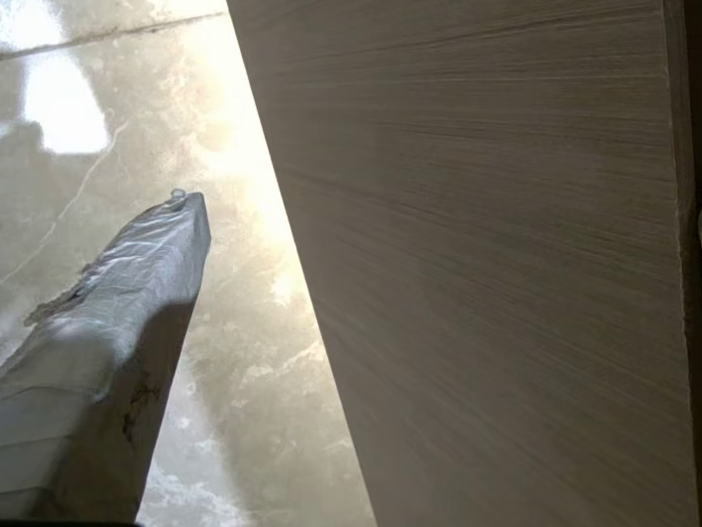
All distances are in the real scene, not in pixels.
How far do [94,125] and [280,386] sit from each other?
0.28m

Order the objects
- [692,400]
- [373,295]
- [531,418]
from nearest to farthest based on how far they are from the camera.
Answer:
[692,400] < [531,418] < [373,295]

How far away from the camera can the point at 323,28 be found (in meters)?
0.23

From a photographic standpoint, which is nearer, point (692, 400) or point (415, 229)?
point (692, 400)

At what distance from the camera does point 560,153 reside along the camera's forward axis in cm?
13.8

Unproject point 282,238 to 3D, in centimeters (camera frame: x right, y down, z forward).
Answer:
(-6.1, -2.2, 58.7)

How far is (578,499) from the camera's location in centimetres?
18.1

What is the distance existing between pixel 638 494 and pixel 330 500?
0.57 meters

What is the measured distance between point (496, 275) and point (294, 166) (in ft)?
0.51

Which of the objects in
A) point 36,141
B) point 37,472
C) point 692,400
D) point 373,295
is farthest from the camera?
point 36,141

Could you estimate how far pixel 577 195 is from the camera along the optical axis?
137 millimetres

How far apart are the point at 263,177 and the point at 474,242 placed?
40.2 cm

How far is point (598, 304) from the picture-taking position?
0.14 meters

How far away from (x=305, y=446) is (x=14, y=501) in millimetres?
608

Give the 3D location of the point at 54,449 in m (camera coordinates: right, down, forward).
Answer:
(-0.032, 0.020, 0.071)

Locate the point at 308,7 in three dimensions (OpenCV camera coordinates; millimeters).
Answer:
(-15, -94, 235)

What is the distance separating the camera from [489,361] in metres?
0.20

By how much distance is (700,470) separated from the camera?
0.13m

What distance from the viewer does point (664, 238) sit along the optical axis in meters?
0.12

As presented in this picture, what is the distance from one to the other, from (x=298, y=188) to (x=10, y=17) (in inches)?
11.74

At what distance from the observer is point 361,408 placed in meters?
0.34

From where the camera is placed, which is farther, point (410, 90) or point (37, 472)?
point (410, 90)
